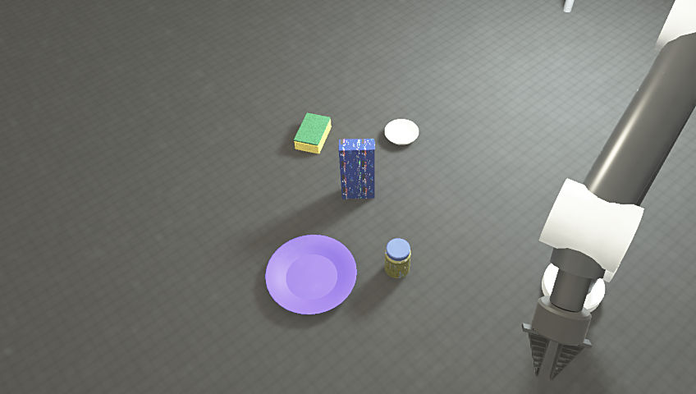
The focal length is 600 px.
Estimate the distance from the camera to the box at pixel (357, 168). Report lengths in m.
=> 1.51 meters
Range to the jar at pixel (397, 258) (m)?
=> 1.39 meters
How far does the point at (646, 284) sit from the sponge at pixel (312, 133) (m)?
=> 0.95 meters
How much is the distance from the box at pixel (357, 168) to the jar at pixel (397, 258) (m)?
=> 0.27 meters
